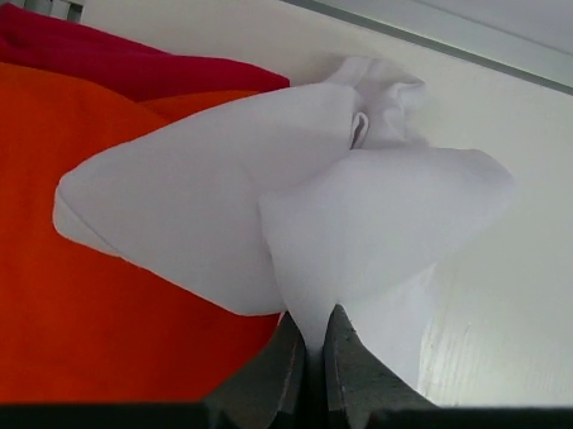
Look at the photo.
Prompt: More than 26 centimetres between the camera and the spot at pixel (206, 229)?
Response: no

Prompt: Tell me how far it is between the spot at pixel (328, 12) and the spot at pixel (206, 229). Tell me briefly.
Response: Estimated: 19.9 centimetres.

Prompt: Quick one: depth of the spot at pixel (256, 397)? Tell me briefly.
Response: Around 7.8 centimetres.

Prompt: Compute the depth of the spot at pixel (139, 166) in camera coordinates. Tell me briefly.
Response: Its depth is about 19.7 centimetres.

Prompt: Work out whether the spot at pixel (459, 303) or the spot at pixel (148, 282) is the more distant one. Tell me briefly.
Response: The spot at pixel (459, 303) is farther.

